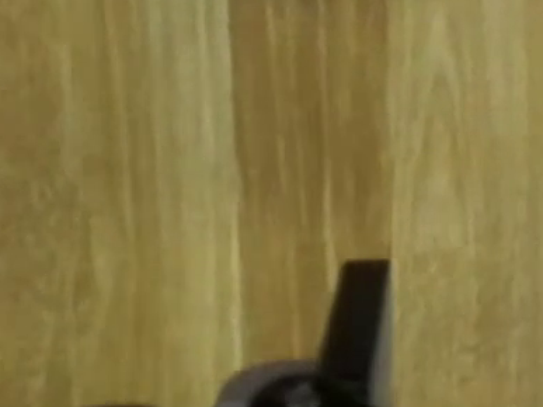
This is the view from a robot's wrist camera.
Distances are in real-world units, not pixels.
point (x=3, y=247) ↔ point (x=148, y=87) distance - 33mm
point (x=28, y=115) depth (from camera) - 171mm
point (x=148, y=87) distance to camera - 173mm
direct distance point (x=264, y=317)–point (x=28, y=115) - 51mm
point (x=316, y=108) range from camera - 179mm
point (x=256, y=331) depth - 185mm
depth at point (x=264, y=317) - 185mm
